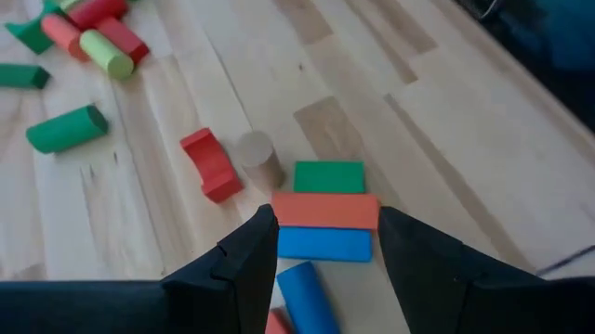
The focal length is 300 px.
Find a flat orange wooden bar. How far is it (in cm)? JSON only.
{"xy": [324, 209], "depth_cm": 25.3}
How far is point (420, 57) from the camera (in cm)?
32.3
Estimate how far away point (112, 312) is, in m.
0.036
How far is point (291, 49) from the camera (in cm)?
34.2
